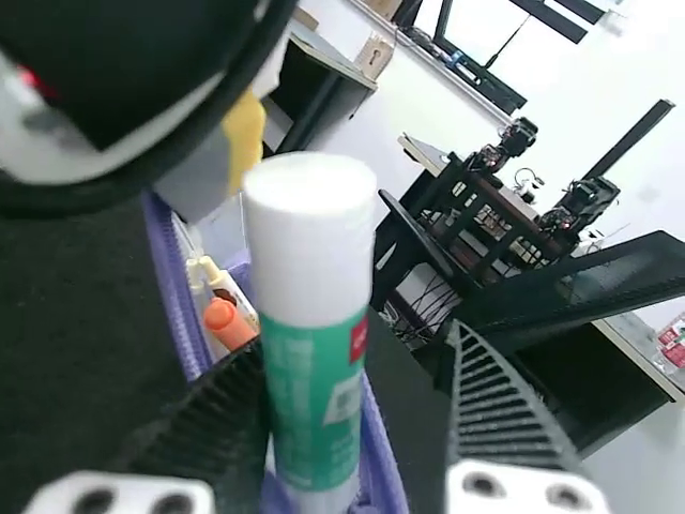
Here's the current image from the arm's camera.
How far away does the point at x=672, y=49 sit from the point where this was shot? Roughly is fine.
1.6 meters
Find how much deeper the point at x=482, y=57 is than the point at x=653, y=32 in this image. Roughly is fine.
0.3 meters
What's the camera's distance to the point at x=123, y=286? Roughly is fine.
0.3 meters
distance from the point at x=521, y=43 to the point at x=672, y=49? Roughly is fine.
0.5 meters
